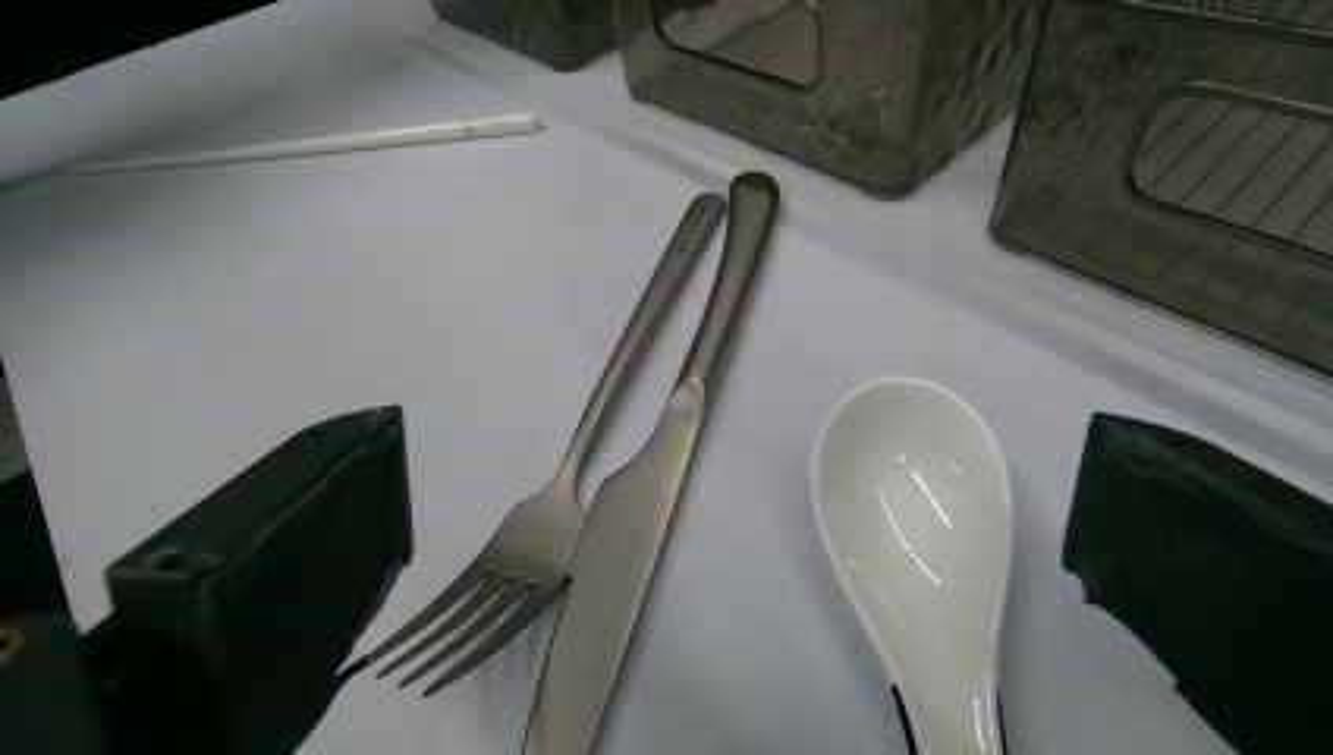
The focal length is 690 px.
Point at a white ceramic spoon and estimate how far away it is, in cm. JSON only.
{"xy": [913, 504], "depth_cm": 14.9}
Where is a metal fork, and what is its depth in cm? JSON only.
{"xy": [551, 523], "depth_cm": 16.9}
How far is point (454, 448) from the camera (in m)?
0.192
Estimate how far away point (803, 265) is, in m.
0.221
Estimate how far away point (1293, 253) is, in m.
0.156
